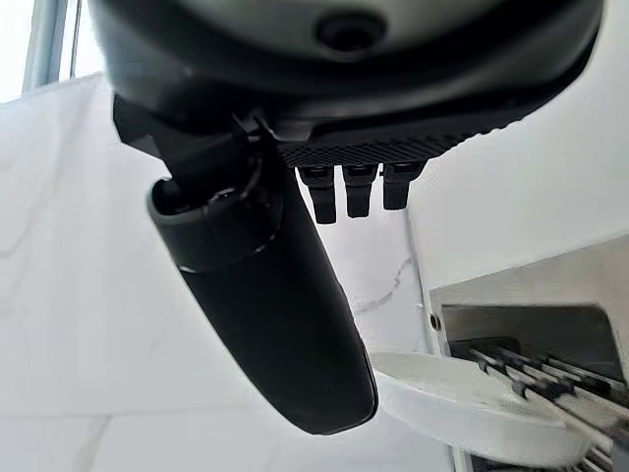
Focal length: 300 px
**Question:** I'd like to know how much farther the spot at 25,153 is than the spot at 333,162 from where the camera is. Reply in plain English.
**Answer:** That's about 70.1cm.

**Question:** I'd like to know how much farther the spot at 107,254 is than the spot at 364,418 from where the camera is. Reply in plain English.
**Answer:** That's about 58.2cm.

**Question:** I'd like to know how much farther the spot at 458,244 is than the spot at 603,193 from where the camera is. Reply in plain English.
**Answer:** That's about 20.4cm.

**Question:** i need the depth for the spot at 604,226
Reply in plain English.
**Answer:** 16.8cm.

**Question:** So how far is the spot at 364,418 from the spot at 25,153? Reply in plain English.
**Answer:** It's about 108.4cm.

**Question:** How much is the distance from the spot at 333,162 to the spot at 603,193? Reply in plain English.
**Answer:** Roughly 18.3cm in a straight line.

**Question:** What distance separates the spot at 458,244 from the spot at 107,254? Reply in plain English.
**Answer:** approx 71.6cm

